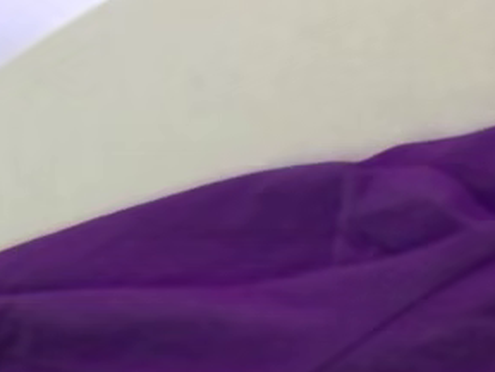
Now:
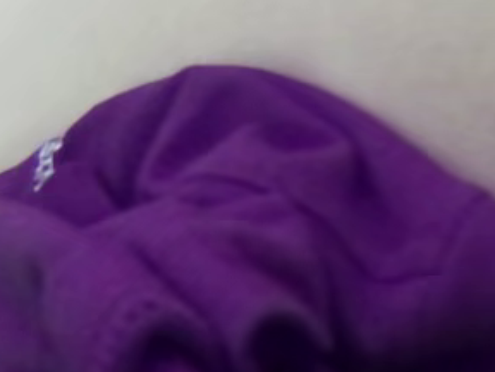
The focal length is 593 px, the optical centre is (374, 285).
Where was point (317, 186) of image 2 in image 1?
[489, 196]
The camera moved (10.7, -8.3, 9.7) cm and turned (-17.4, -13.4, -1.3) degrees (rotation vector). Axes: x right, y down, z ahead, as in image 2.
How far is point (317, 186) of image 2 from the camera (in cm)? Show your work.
Match in image 1: (489, 196)
Lens distortion: small
Corrected for the turn = (489, 196) rotated by (17.4, 13.4, 1.3) degrees = (670, -16)
Disparity in x = 670 - 317 = 353 px
Pixels from centre = 670 - 374 = 296 px
Depth = (focal length * move right - pixels from centre * move ahead) / disparity = (593 * 10.7 - 296 * 9.7) / 353 = (6345.1 - 2871.2) / 353 = 3473.9 / 353 = 9.8 cm
